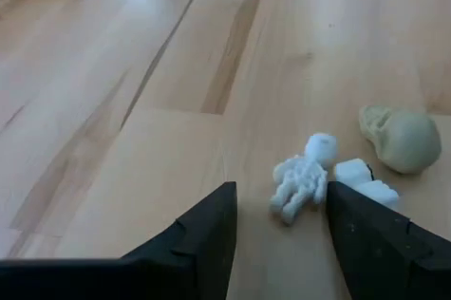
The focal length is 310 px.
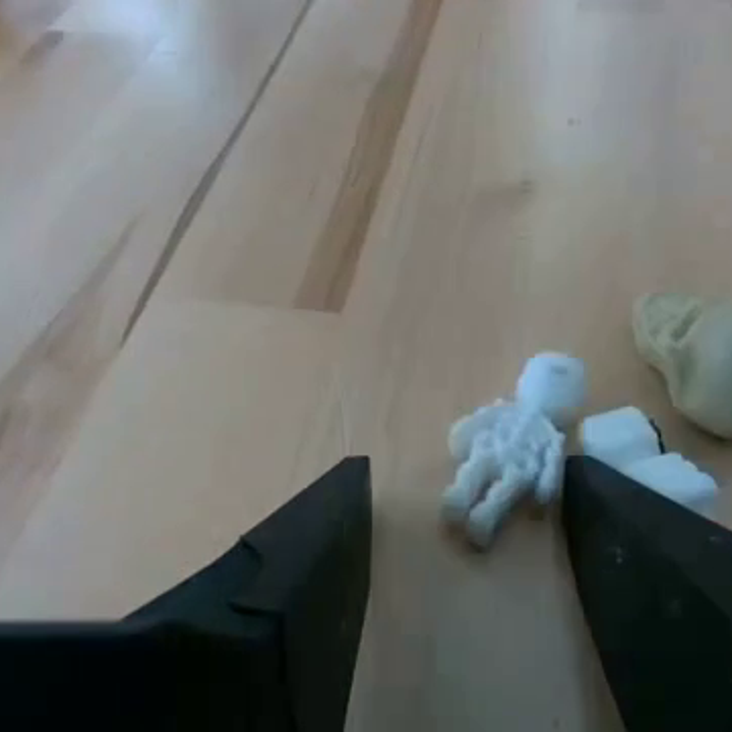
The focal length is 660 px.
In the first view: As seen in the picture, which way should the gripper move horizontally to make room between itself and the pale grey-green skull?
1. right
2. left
2

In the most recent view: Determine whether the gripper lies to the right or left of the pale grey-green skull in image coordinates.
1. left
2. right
1

